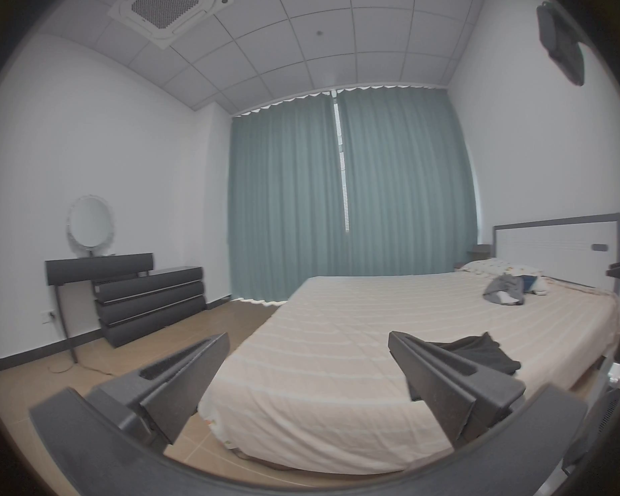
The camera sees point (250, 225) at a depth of 7.4 feet.
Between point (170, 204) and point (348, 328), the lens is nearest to point (348, 328).
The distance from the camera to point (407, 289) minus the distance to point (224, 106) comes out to -3.0 feet.
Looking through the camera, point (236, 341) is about 4.1 feet away.
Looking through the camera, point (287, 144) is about 6.9 feet away.
